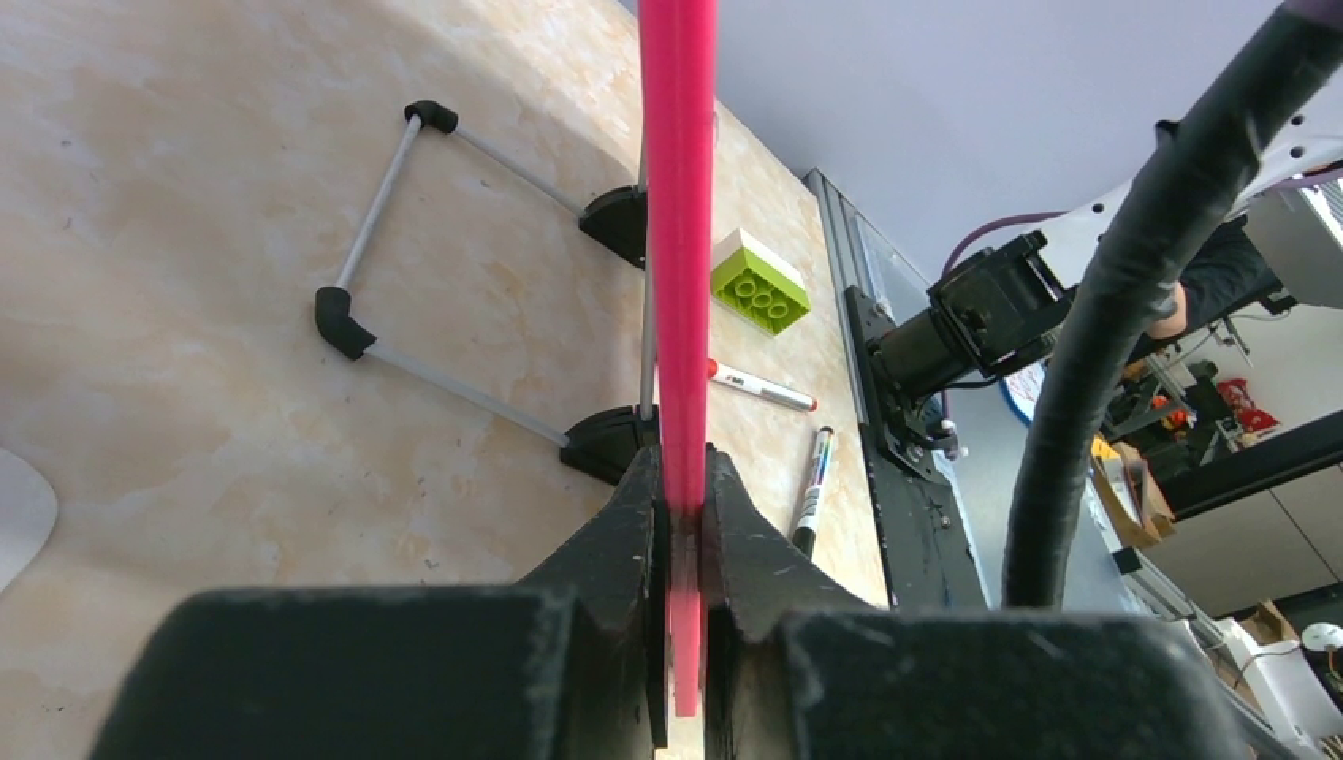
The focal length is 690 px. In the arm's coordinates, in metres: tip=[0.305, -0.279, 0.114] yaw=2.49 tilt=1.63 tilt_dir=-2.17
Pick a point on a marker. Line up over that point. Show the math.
Marker: pixel (734, 379)
Where the gripper would land: (462, 627)
Error right in the image ≈ 0.124 m
Error up in the image ≈ 0.184 m
Image right, in the arm's axes = (cos(yaw), sin(yaw)) = (cos(2.49), sin(2.49)) = (-0.795, 0.606)
Image up, in the arm's axes = (-sin(yaw), cos(yaw)) = (-0.606, -0.795)
Move = error right × image right + error up × image up = 0.124 × (-0.795, 0.606) + 0.184 × (-0.606, -0.795) = (-0.210, -0.071) m
Target = tip + move = (0.305, -0.279) + (-0.210, -0.071) = (0.095, -0.350) m
Distance to move = √((-0.210)² + (-0.071)²) = 0.222 m
Lined up to begin with (within 0.02 m)? 0.222 ≥ 0.02, so no
